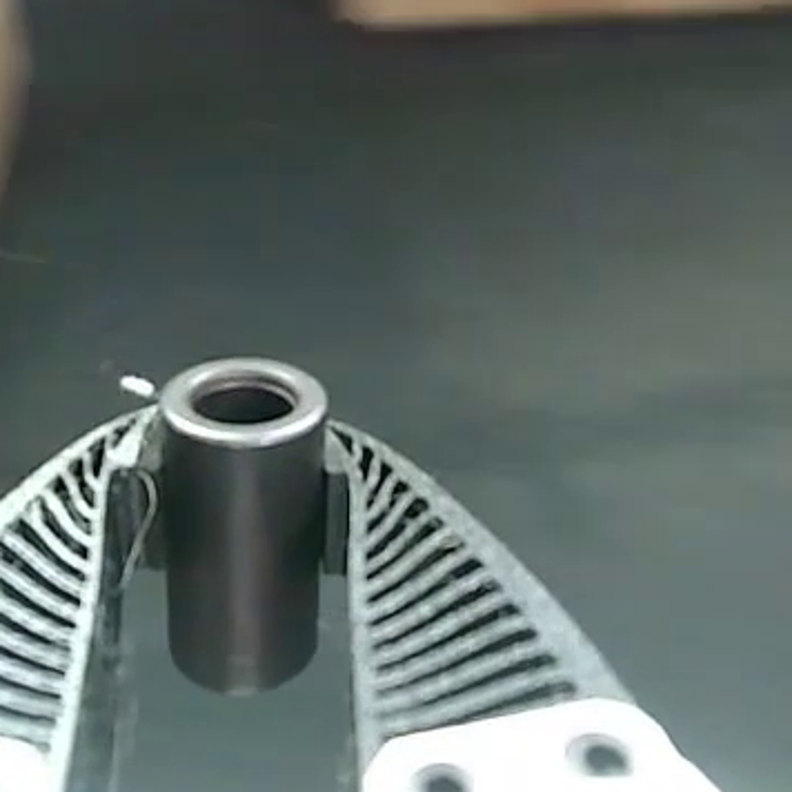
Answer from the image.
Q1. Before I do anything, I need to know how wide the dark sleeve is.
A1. 2.1cm

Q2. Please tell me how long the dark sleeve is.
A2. 4.2cm

